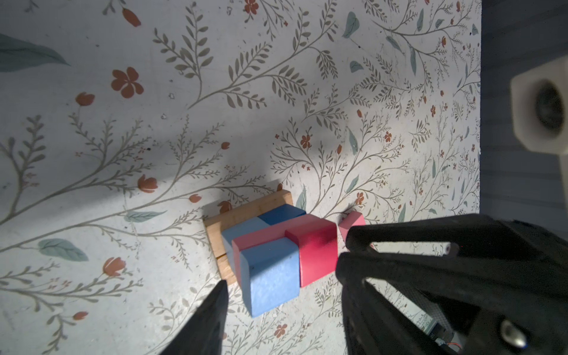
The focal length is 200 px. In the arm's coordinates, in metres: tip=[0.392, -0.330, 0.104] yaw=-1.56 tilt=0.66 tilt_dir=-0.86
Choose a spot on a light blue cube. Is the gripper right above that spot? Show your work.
Light blue cube: at (271, 260)
Going straight down, the gripper lands at: (271, 281)
Error right in the image ≈ 0.000 m
Error up in the image ≈ 0.010 m
Image right, in the arm's axes = (cos(yaw), sin(yaw)) = (cos(-1.56), sin(-1.56)) = (0.011, -1.000)
Image up, in the arm's axes = (-sin(yaw), cos(yaw)) = (1.000, 0.011)
Move = error right × image right + error up × image up = 0.000 × (0.011, -1.000) + 0.010 × (1.000, 0.011) = (0.010, 0.000) m
Goal = tip + move = (0.392, -0.330) + (0.010, 0.000) = (0.402, -0.330) m
Length of the move = √(0.010² + 0.000²) = 0.010 m
Lined up (within 0.02 m)? 0.010 < 0.02, so yes
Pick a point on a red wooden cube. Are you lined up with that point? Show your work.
Red wooden cube: at (314, 237)
Going straight down, the gripper lands at: (271, 281)
Error right in the image ≈ 0.028 m
Error up in the image ≈ 0.017 m
Image right, in the arm's axes = (cos(yaw), sin(yaw)) = (cos(-1.56), sin(-1.56)) = (0.011, -1.000)
Image up, in the arm's axes = (-sin(yaw), cos(yaw)) = (1.000, 0.011)
Move = error right × image right + error up × image up = 0.028 × (0.011, -1.000) + 0.017 × (1.000, 0.011) = (0.017, -0.028) m
Goal = tip + move = (0.392, -0.330) + (0.017, -0.028) = (0.409, -0.358) m
Length of the move = √(0.017² + (-0.028)²) = 0.033 m
Lined up (within 0.02 m)? 0.033 ≥ 0.02, so no
